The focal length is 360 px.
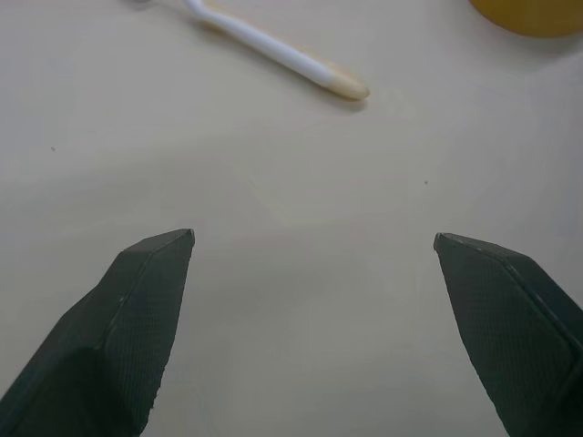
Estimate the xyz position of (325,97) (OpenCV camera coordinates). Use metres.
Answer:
(0.019, -0.067, 0.198)

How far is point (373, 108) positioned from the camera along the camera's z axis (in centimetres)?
19.7

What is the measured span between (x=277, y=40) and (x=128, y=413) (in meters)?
0.178

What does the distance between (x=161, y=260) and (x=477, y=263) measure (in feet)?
0.232

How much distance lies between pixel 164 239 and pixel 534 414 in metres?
0.083

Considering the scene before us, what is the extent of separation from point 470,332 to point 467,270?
0.047 feet

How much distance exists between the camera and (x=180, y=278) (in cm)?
9.2

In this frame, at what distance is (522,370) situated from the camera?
0.066m

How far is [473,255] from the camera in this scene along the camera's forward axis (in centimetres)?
8.3

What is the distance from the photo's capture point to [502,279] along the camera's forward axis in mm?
72

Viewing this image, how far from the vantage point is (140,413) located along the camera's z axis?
0.221ft

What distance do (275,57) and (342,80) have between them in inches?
1.48

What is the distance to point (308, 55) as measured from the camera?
183mm

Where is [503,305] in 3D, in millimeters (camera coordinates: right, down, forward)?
(43, 17, 72)

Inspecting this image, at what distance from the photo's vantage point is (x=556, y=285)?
0.066m

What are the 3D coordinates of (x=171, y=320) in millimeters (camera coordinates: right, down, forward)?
(-28, 23, 83)

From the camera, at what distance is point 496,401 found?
7.3cm

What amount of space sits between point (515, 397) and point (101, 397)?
75 millimetres
